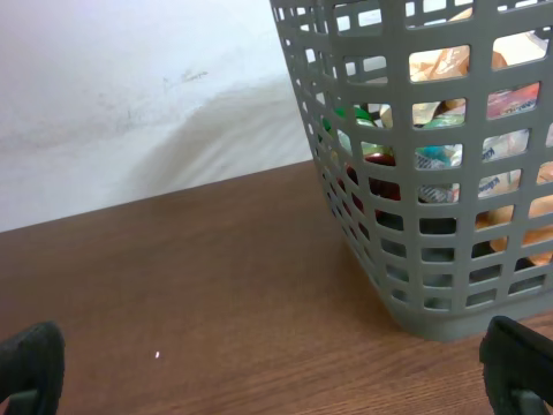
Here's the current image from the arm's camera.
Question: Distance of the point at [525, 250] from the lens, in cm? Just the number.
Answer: 22.5

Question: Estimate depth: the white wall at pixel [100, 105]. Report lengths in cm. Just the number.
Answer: 56.1

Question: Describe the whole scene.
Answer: A grey basket with rectangular holes sits at the right on a brown wood-grain surface, and colourful wrappers or packaging can be seen through its holes. Behind it is a pale wall with a few faint marks. Two black gripper tips show at the lower left and lower right, and the surface between them is mostly empty.

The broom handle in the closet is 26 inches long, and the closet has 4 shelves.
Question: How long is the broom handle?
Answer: 26 inches

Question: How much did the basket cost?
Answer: The photo can't tell us the basket's price.

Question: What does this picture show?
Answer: A grey plastic basket with various items inside stands on a brown wooden surface in front of a white wall, with two dark gripper tips at the lower edges.

